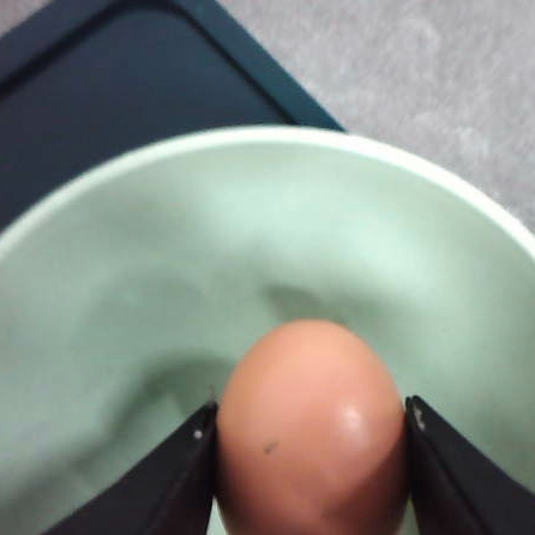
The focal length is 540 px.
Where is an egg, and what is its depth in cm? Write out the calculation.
Location: (313, 479)
Edges: (218, 448), (406, 448)
Span in pixels = 406 - 218 = 188 px
Physical span ~ 3.8 cm
Depth = focal length * physical span / span in pixels = 540 * 3.8 / 188 = 10.9 cm
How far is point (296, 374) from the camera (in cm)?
10.9
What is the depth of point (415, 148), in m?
0.180
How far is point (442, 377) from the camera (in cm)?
13.8
